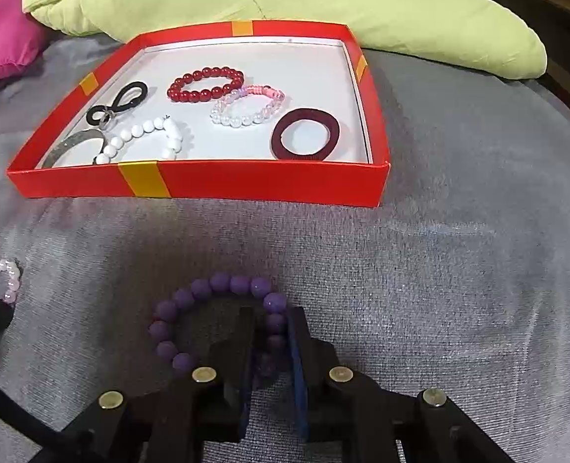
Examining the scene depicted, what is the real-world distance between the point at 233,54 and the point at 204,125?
14.7 centimetres

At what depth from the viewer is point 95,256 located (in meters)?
0.145

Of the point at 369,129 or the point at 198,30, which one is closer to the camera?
the point at 369,129

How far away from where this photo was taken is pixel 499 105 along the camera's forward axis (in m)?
0.266

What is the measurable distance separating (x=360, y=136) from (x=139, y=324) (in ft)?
0.574

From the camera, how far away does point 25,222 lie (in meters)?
0.161

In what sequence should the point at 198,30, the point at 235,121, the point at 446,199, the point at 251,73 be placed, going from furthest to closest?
the point at 198,30 → the point at 251,73 → the point at 235,121 → the point at 446,199

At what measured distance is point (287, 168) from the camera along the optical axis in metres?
0.144

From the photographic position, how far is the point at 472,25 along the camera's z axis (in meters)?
0.269

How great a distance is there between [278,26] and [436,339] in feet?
1.154

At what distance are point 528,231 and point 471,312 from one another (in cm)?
8.9

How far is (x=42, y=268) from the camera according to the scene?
140 mm

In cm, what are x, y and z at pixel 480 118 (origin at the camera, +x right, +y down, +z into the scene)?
(19.4, -11.1, 24.1)

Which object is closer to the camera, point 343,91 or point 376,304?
point 376,304

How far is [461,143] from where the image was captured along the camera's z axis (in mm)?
210

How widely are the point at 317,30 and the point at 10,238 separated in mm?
370

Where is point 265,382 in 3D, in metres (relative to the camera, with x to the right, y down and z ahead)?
(-0.007, 0.061, 0.112)

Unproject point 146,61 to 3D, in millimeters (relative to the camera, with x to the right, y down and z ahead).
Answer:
(-165, -209, 302)

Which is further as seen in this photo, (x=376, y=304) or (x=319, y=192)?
(x=319, y=192)

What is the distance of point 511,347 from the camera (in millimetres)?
114

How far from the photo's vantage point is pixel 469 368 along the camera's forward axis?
0.111 metres

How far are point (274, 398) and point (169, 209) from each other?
0.115m

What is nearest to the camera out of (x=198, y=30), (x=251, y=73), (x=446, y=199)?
(x=446, y=199)
